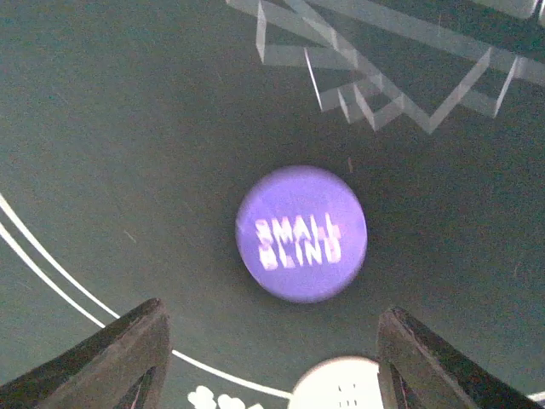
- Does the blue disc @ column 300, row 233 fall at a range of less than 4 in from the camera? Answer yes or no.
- no
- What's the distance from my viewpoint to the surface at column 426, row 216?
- 4.9 in
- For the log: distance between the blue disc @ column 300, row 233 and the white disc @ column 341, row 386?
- 2.4 in
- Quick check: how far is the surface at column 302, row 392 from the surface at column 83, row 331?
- 3.4 in
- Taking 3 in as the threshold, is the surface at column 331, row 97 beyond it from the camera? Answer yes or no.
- yes
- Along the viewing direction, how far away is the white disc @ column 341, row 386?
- 4.9 in
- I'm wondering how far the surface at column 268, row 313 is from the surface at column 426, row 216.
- 2.8 in
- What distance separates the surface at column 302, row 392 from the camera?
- 5.0 in
